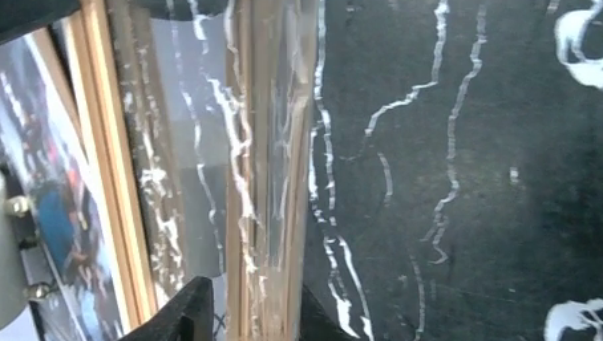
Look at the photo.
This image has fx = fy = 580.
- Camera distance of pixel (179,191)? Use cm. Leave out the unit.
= 31.5
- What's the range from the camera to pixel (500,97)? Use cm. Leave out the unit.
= 14.5
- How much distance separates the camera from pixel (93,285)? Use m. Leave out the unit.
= 0.510
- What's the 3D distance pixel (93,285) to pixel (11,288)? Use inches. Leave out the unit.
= 10.7
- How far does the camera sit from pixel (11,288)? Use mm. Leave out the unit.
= 707
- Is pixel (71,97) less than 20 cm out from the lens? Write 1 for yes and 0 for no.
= 0
